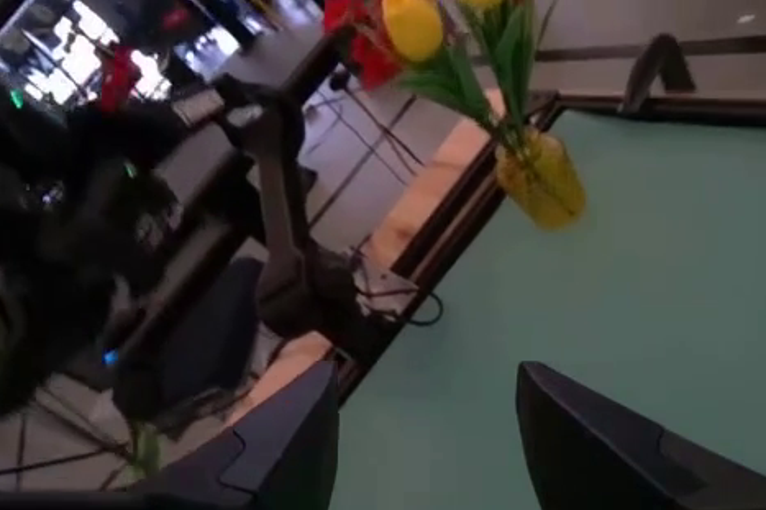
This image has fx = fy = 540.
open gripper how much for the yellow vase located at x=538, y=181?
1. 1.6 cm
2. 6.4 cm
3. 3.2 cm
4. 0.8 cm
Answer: 2.
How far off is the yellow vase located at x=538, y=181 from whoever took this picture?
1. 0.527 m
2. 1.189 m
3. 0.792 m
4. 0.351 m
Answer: 1.
